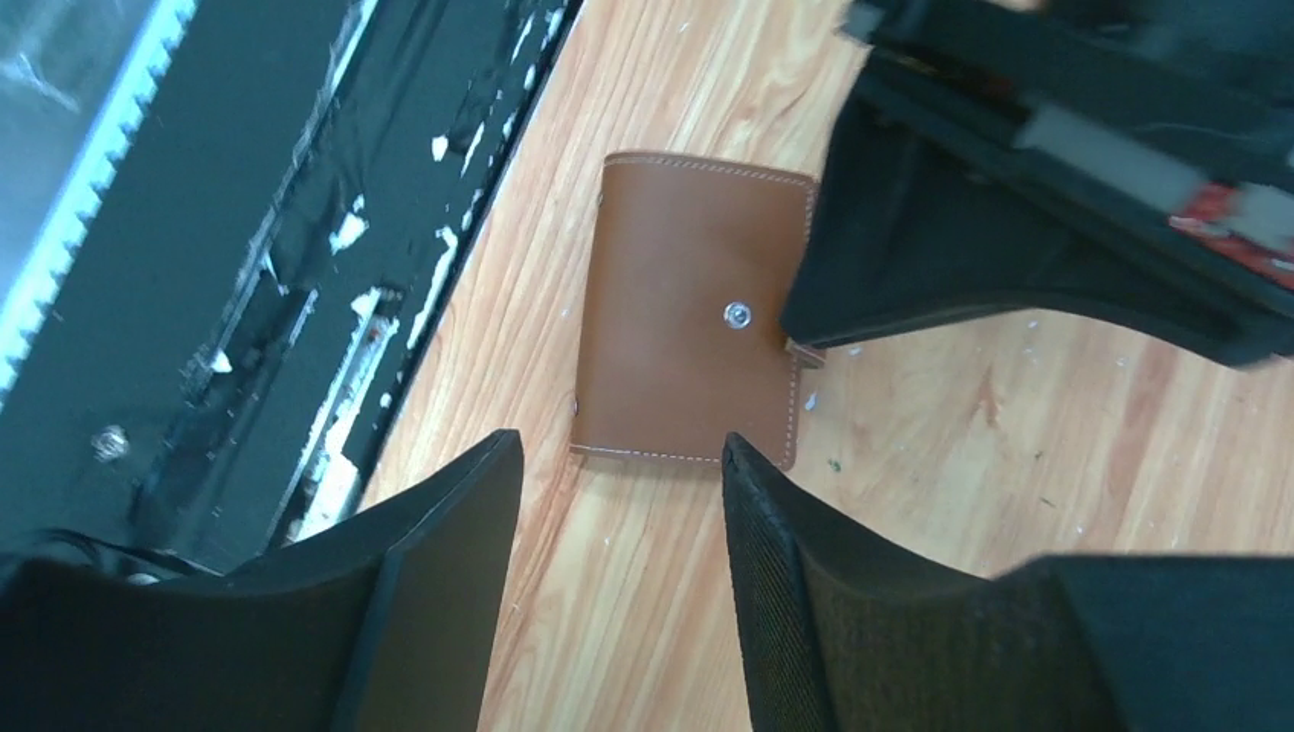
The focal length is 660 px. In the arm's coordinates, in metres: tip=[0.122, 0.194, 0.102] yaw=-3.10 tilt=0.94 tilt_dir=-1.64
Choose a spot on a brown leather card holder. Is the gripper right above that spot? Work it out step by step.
Brown leather card holder: at (688, 357)
Where the gripper would land: (594, 434)
Error right in the picture ≈ 0.031 m
Error up in the picture ≈ 0.026 m
Picture right, in the arm's axes = (cos(yaw), sin(yaw)) = (cos(-3.10), sin(-3.10)) = (-0.999, -0.042)
Picture up, in the arm's axes = (-sin(yaw), cos(yaw)) = (0.042, -0.999)
Move = error right × picture right + error up × picture up = 0.031 × (-0.999, -0.042) + 0.026 × (0.042, -0.999) = (-0.030, -0.027) m
Goal = tip + move = (0.122, 0.194) + (-0.030, -0.027) = (0.092, 0.167) m
Distance to move = √((-0.030)² + (-0.027)²) = 0.040 m
Lined up (within 0.02 m)? 0.040 ≥ 0.02, so no
